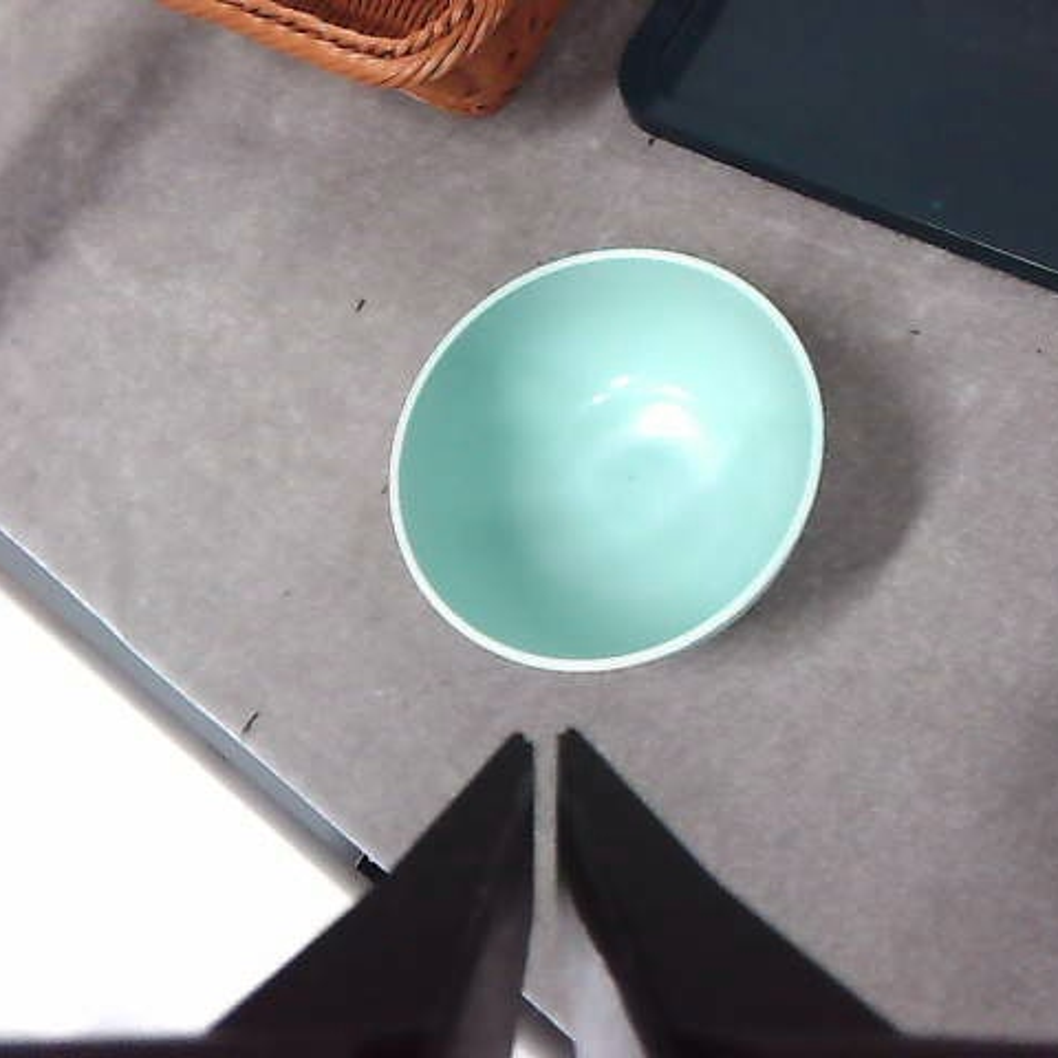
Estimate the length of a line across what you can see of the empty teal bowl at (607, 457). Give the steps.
True size: about 12.1 cm
Edge pixels: (391, 460), (821, 460)
Apparent size = 821 - 391 = 430 px
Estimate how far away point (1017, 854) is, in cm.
25.5
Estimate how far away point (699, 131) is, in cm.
34.2
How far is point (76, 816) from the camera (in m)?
0.351
